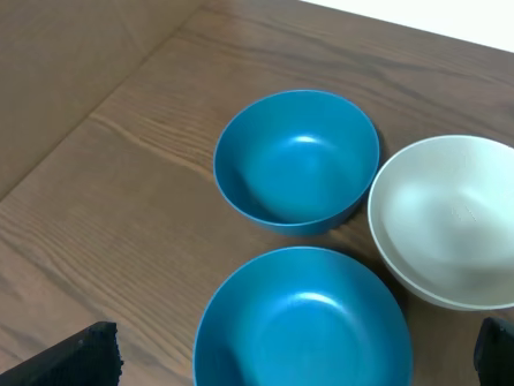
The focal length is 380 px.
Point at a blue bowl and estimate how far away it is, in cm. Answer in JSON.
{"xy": [303, 352], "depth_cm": 34.2}
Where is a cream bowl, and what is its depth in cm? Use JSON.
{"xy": [473, 225], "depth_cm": 38.2}
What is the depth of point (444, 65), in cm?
49.7
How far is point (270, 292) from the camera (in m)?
0.354
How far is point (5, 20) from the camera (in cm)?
41.1
